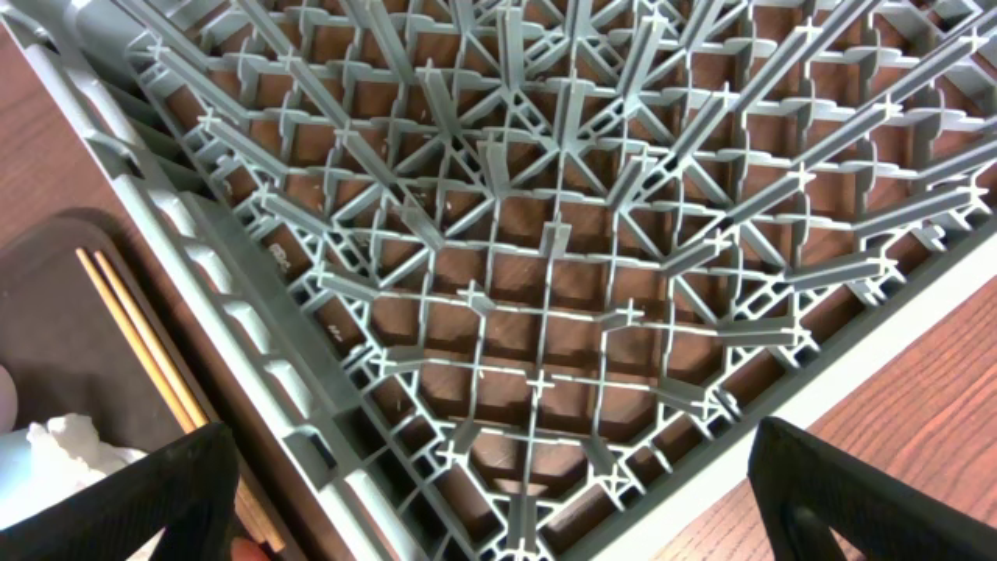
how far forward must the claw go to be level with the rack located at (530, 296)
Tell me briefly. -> 0.221 m in the pointing direction.
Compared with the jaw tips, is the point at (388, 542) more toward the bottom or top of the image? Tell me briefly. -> The point at (388, 542) is closer to the bottom edge than the jaw tips.
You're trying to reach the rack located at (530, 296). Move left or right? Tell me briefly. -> Right.
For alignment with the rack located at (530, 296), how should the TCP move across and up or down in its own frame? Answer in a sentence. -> Shift 0.022 m to the right and 0.075 m down.
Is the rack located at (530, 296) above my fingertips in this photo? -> Yes.
